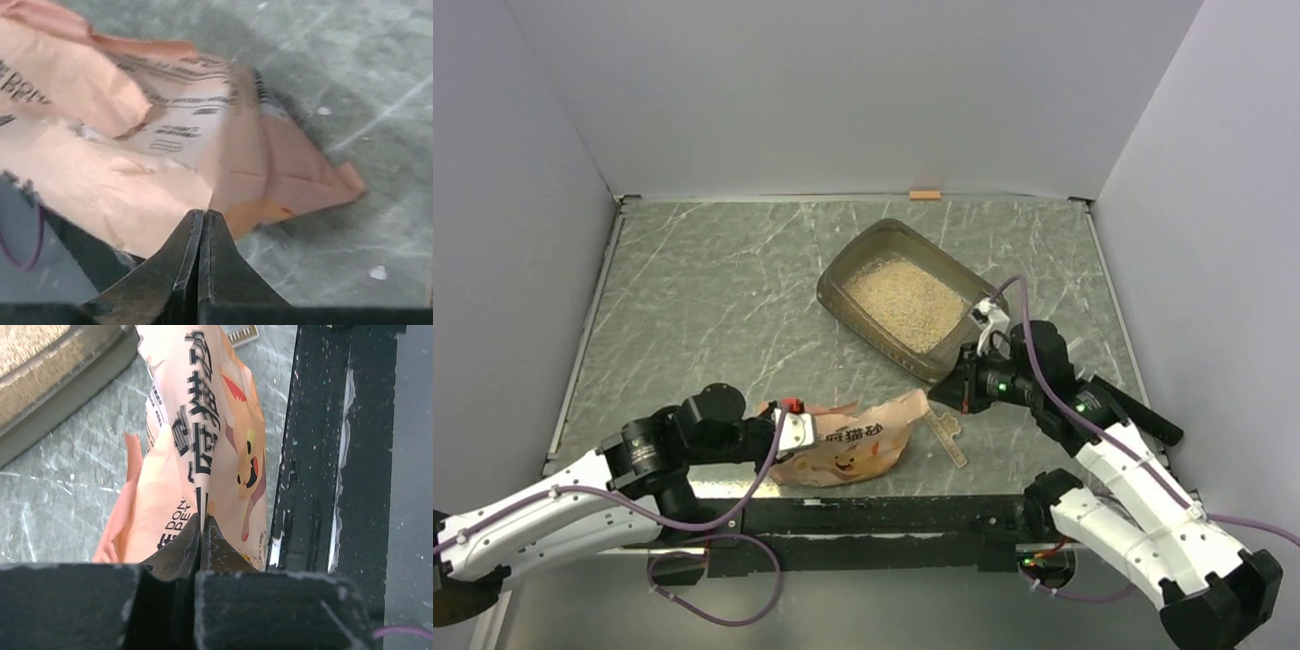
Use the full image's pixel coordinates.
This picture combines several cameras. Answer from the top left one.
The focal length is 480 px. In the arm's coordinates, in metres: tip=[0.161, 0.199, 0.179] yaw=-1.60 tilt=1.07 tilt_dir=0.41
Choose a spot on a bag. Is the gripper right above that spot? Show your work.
Bag: pixel (129, 151)
Going straight down, the gripper lands at: (391, 200)
Offset right in the picture ~ -0.052 m
Offset up in the picture ~ 0.024 m
Picture right, in the arm's axes = (cos(yaw), sin(yaw)) = (cos(-1.60), sin(-1.60)) = (-0.029, -1.000)
Picture up, in the arm's axes = (-sin(yaw), cos(yaw)) = (1.000, -0.029)
Move = offset right * picture right + offset up * picture up = -0.052 * (-0.029, -1.000) + 0.024 * (1.000, -0.029) = (0.026, 0.051) m
New position = tip + move = (0.161, 0.199) + (0.026, 0.051) = (0.187, 0.250) m
Length of the move = sqrt(0.026**2 + 0.051**2) = 0.057 m
Lined up (within 0.02 m)? 0.057 >= 0.02, so no
